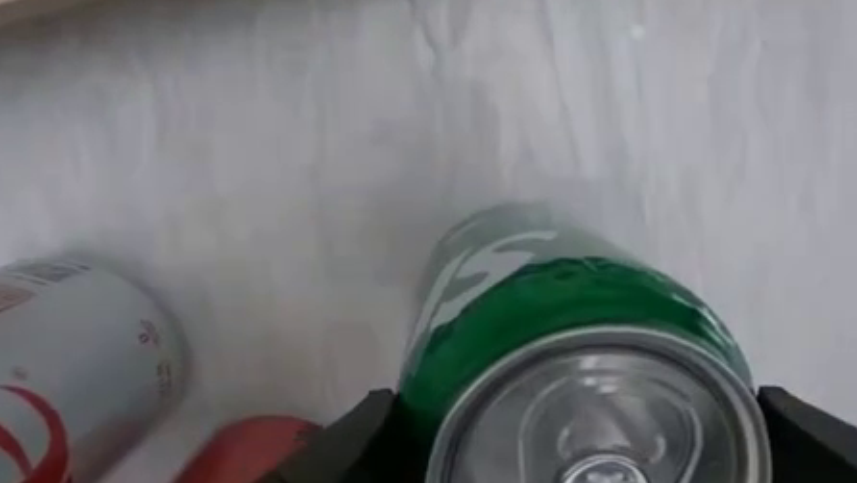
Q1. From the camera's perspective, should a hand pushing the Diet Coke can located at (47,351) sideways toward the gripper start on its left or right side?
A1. left

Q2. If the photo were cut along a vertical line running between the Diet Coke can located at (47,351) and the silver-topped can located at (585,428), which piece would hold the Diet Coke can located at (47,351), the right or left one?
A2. left

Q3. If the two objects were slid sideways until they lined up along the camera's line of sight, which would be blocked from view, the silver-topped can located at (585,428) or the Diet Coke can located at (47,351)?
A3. the Diet Coke can

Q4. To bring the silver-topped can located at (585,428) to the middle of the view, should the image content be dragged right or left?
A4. left

